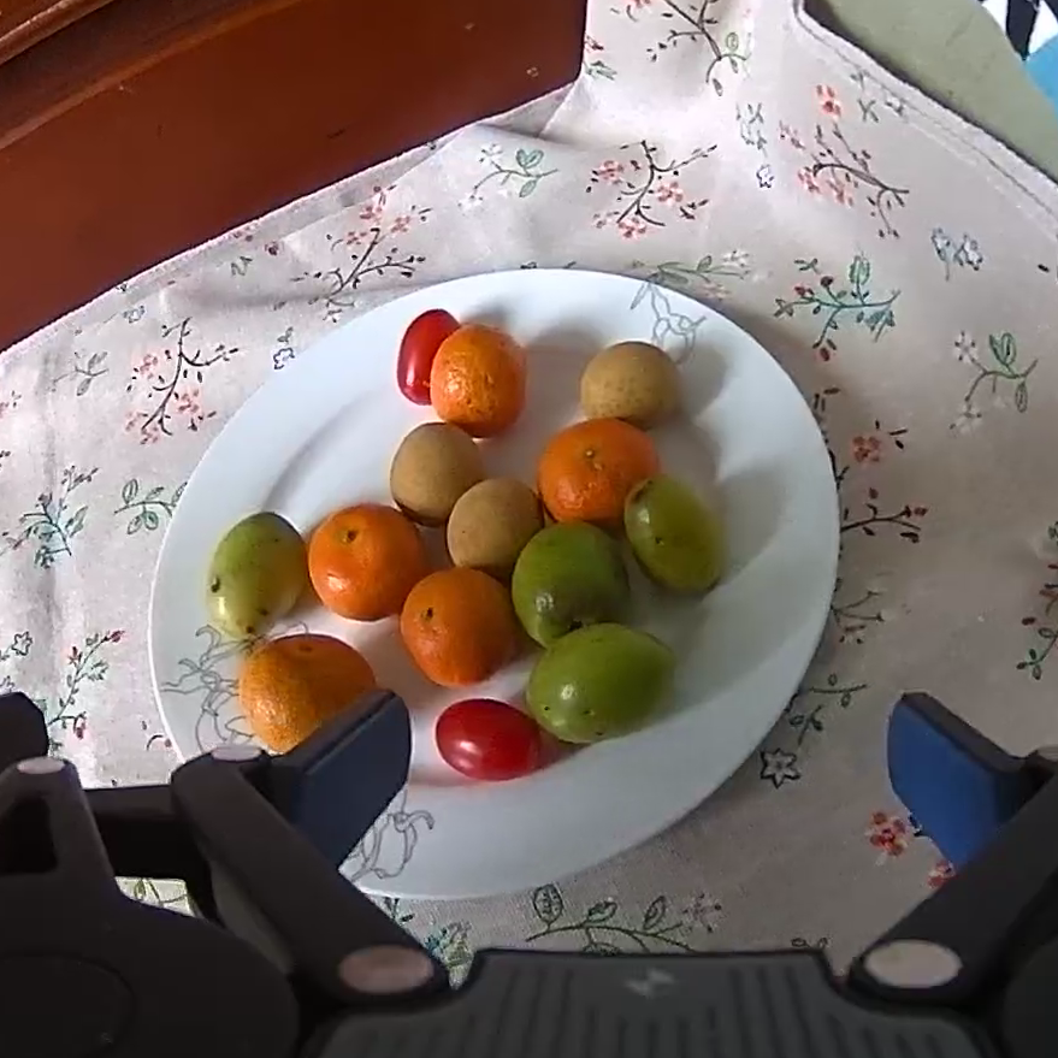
With the photo rotated by two full turns, is the red tomato at [429, 329] to the left or right of the green fruit at [596, 683]?
Answer: Left.
From the camera's view, is it untrue that the red tomato at [429, 329] is not to the left of the green fruit at [596, 683]?
Answer: Yes.
Is the pixel column number of the white plate at [308, 449] higher than that of the image's centre column?
Answer: No.
